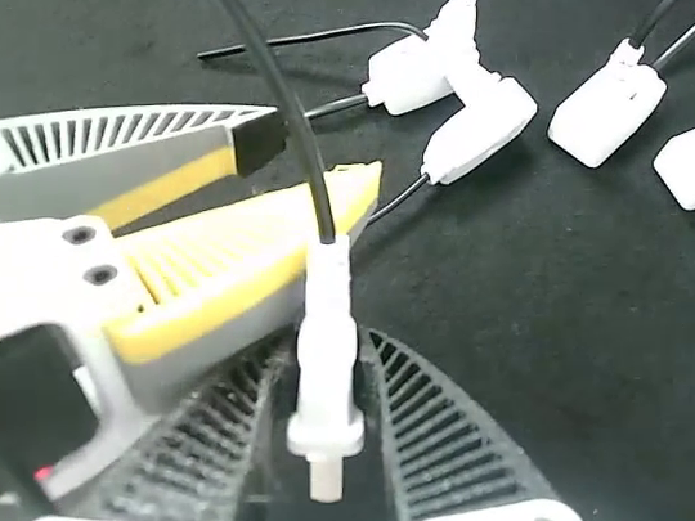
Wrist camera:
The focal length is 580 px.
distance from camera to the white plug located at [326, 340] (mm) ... 112
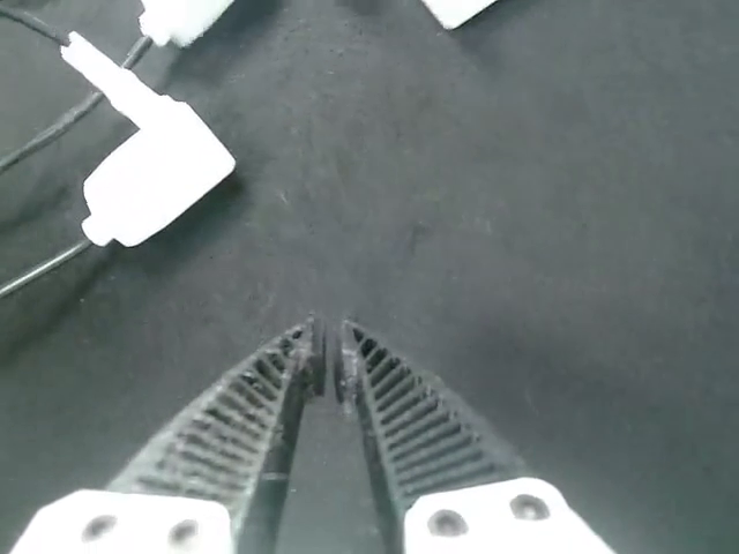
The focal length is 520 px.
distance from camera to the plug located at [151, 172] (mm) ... 181
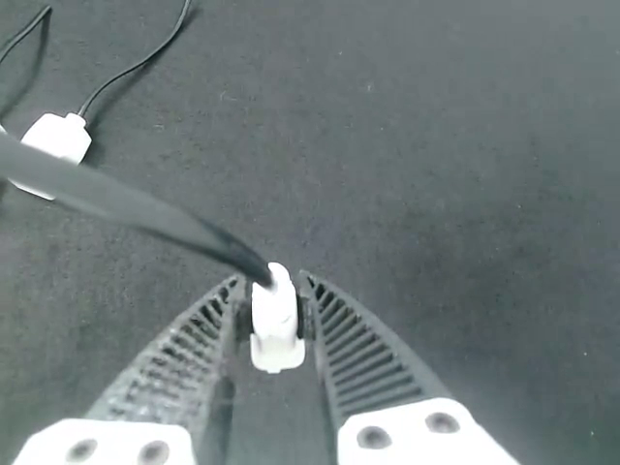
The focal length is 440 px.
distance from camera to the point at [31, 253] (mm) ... 253
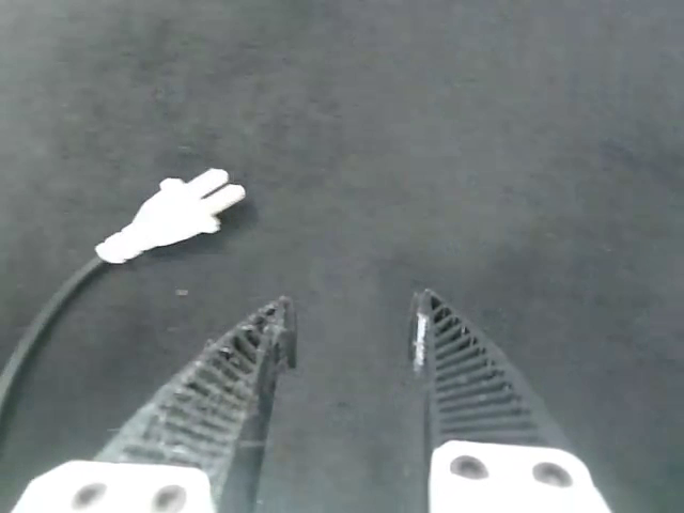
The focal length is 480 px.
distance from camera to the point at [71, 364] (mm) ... 176
